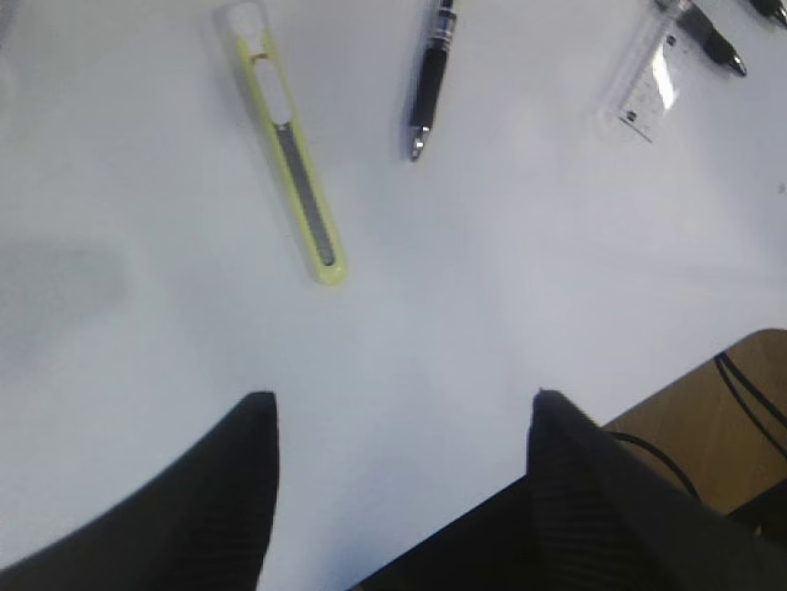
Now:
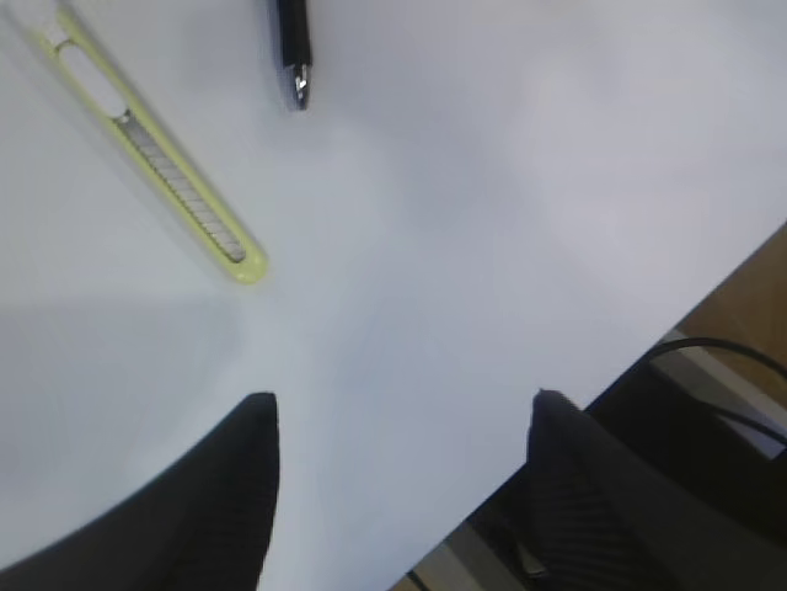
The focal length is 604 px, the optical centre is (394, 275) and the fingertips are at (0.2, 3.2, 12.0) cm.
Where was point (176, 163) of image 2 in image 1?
[308, 173]
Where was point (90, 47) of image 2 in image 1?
[277, 65]
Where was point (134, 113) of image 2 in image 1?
[291, 126]
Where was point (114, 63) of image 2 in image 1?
[285, 82]
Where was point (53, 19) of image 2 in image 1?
[258, 34]
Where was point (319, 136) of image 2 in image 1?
[417, 185]
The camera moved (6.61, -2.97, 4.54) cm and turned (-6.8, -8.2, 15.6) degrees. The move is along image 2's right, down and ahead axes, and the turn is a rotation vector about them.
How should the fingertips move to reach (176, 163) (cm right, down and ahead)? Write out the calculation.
In image 1: (308, 173)
Lens distortion: small
Without the rotation = (308, 173) rotated by (6.8, 8.2, -15.6) degrees = (359, 116)
Parallax in x = 359 − 176 = 183 px
Pixels from centre = 359 − 394 = -35 px
Depth = (focal length × move right − pixels from centre × move ahead) ÷ parallax = (604 × 6.61 − (-35) × 4.54) ÷ 183 = (3992.44 − (-158.9)) ÷ 183 = 4151.34 ÷ 183 = 22.7 cm
Right of the camera = (x − centre x) × depth ÷ focal length = (176 − 394) × 22.7 ÷ 604 = -8.2 cm
Down from the camera = (y − centre y) × depth ÷ focal length = (163 − 275) × 22.7 ÷ 604 = -4.2 cm
From the fingertips = (right, down, depth) − fingertips = (-8.2, -4.2, 22.7) − (0.2, 3.2, 12.0) = (-8.4, -7.4, 10.7) cm
Between the fingers? no
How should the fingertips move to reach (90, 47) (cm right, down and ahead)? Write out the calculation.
In image 1: (277, 65)
Lens distortion: small
Without the rotation = (277, 65) rotated by (6.8, 8.2, -15.6) degrees = (298, 17)
Parallax in x = 298 − 90 = 208 px
Pixels from centre = 298 − 394 = -96 px
Depth = (focal length × move right − pixels from centre × move ahead) ÷ parallax = (604 × 6.61 − (-96) × 4.54) ÷ 208 = (3992.44 − (-435.84)) ÷ 208 = 4428.28 ÷ 208 = 21.3 cm
Right of the camera ≈ -10.6 cm
Down from the camera ≈ -7.9 cm
From the fingertips = (right, down, depth) − fingertips = (-10.6, -7.9, 21.3) − (0.2, 3.2, 12.0) = (-10.8, -11.1, 9.3) cm
Between the fingers? no
